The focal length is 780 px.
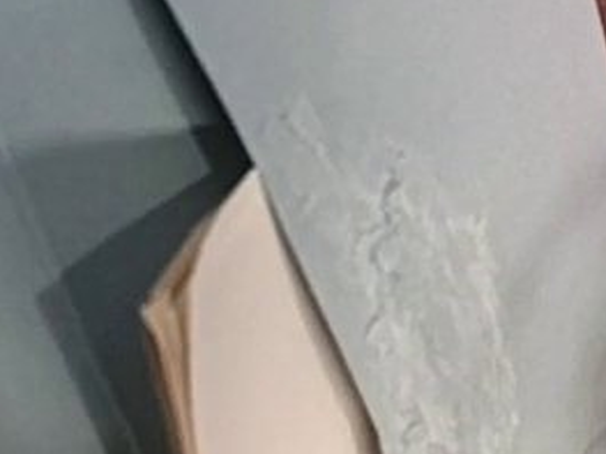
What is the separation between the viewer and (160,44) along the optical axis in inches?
3.34

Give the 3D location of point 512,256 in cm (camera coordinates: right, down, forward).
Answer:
(3.5, 0.5, 12.8)

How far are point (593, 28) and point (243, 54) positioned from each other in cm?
8.2

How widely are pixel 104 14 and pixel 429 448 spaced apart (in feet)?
0.26

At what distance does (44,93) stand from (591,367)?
121 mm

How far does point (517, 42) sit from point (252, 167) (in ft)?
0.19

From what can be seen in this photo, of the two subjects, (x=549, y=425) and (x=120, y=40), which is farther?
(x=549, y=425)

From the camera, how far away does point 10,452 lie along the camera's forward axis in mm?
78

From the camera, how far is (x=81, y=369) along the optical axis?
82 mm

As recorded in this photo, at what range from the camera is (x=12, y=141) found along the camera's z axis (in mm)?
75

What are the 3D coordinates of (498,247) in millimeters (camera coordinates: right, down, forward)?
(32, 4, 125)

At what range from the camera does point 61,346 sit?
8.0 cm

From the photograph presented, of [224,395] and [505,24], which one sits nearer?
[224,395]

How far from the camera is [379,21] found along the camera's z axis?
10.5 cm

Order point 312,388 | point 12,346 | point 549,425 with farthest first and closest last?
point 549,425 → point 312,388 → point 12,346

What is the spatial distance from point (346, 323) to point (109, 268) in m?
0.04

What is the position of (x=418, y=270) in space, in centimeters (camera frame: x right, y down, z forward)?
(1.7, 0.6, 11.2)

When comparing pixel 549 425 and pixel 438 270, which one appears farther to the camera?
pixel 549 425

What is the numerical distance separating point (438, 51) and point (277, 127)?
33mm

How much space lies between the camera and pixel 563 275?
13.9 centimetres

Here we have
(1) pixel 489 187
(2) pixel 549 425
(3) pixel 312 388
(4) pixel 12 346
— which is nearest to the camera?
(4) pixel 12 346

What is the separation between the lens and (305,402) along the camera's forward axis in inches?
3.92

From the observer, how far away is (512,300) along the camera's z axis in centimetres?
12.9
